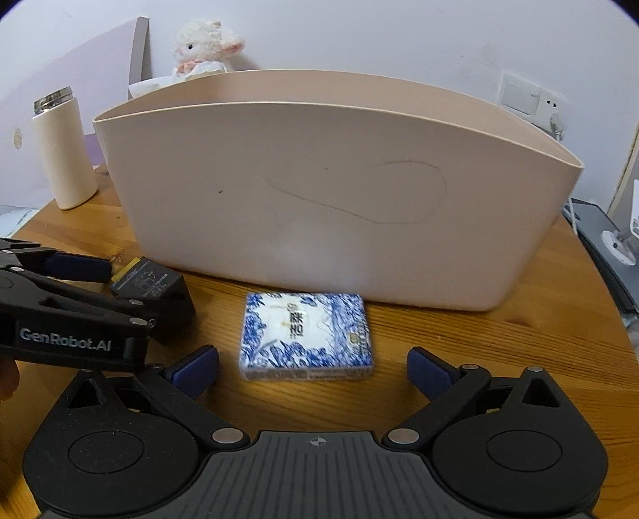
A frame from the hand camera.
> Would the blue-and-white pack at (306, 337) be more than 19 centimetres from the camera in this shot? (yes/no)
no
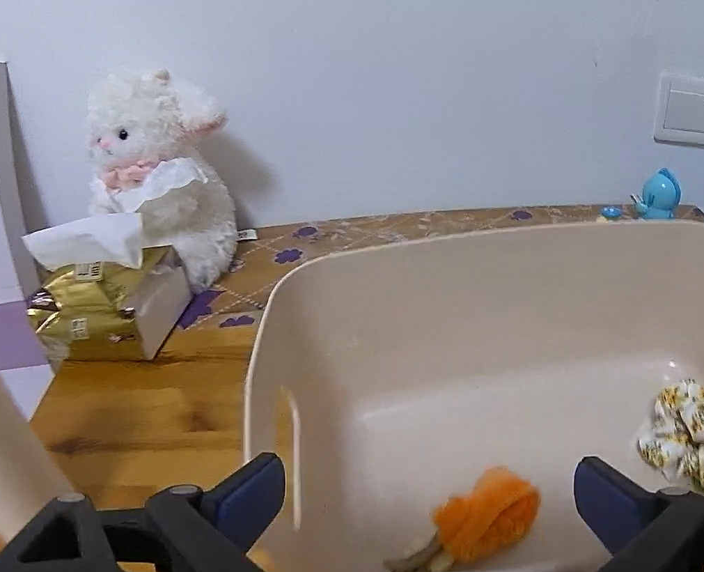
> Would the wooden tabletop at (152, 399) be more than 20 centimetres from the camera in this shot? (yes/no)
yes
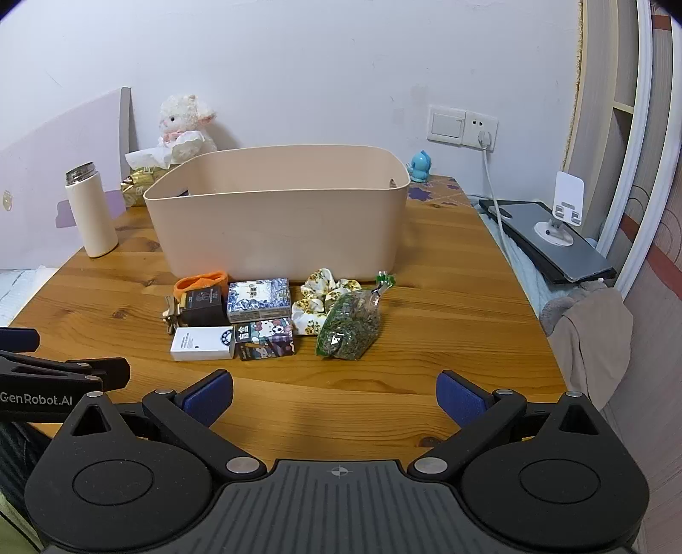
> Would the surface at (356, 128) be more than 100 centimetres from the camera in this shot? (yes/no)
no
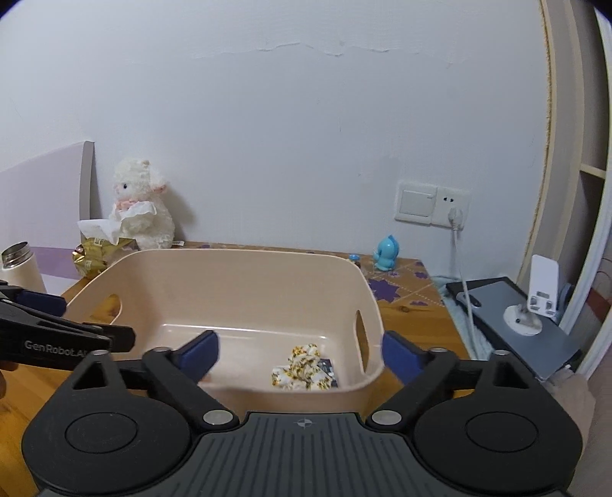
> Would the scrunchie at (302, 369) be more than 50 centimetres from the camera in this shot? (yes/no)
no
